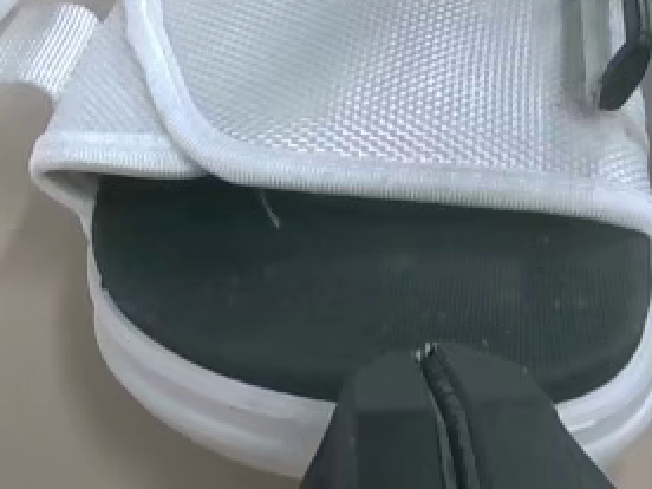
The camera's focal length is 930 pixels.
[request] How far is the spot at (x=549, y=60) from where the picture was taken? Measure in mm. Return JSON.
[reply] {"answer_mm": 144}
[request] Depth reading at the spot at (x=249, y=402)? Measure in mm. Return JSON.
[reply] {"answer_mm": 117}
[request] how far is it the spot at (x=157, y=60) to the spot at (x=183, y=263)
Measure in mm. Return JSON.
[reply] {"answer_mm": 35}
[request] Depth of the spot at (x=587, y=416) from the viewer? Measure in mm. Return JSON.
[reply] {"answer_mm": 121}
